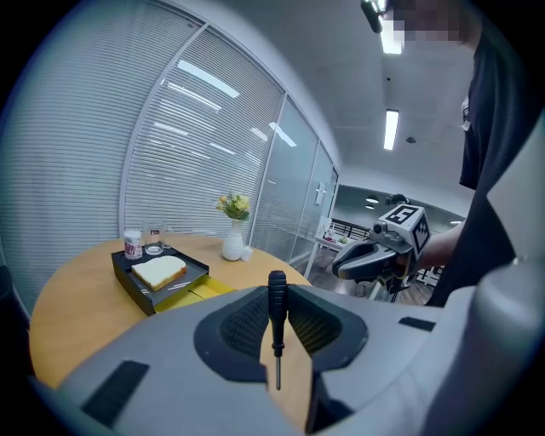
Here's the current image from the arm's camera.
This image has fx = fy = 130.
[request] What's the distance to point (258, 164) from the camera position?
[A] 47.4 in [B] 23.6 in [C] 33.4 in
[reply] A
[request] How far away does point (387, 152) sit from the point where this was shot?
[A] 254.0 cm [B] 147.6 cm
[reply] A
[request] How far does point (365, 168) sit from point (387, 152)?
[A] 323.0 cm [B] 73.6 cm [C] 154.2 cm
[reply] B
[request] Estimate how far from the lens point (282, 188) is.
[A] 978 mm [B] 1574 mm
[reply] B
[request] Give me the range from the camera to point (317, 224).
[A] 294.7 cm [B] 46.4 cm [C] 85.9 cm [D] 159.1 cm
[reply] A
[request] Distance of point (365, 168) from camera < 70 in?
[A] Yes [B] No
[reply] B
